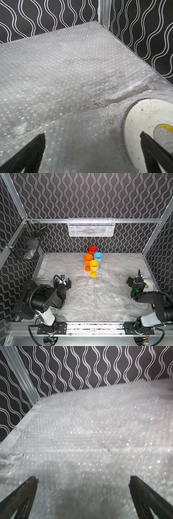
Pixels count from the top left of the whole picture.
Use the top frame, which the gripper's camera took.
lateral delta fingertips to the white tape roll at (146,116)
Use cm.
8.5 centimetres to the right
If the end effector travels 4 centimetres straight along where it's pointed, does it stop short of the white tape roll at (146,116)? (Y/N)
Y
